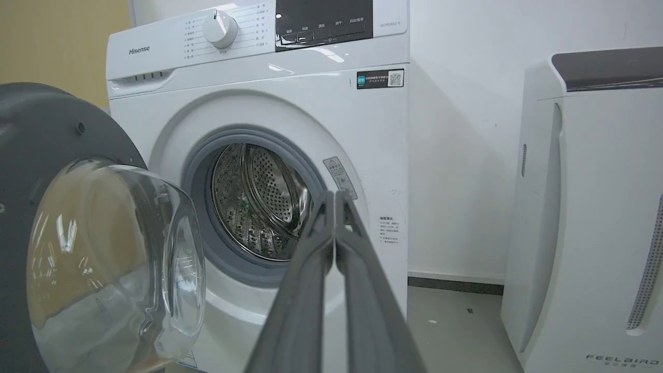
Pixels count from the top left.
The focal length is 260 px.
**How far off is the surface at [207, 139] from whoever took this picture?
[1] 49.3 centimetres
[2] 86.2 centimetres**
[1] 49.3 centimetres

**Need the closer of the surface at [539, 174] and the surface at [280, 96] to the camera.
[1] the surface at [280, 96]
[2] the surface at [539, 174]**
[1] the surface at [280, 96]

**how far away is the surface at [500, 126] from the camera in this shot
[1] 77.5 centimetres
[2] 125.4 centimetres**
[1] 77.5 centimetres

**Would the surface at [573, 84] be more than 30 centimetres from the camera in this shot?
[1] Yes
[2] No**
[1] Yes

**What's the range from the camera to the surface at [394, 174]?
[1] 20.3 centimetres
[2] 38.9 centimetres**
[2] 38.9 centimetres

**Estimate how far the surface at [207, 139] lies from the surface at [68, 297] in the physical scene.
[1] 33.7 centimetres
[2] 64.7 centimetres**
[1] 33.7 centimetres

**Distance from the surface at [394, 174] to the surface at [539, 174]?
[1] 18.5 centimetres
[2] 77.2 centimetres
[3] 37.8 centimetres**
[3] 37.8 centimetres

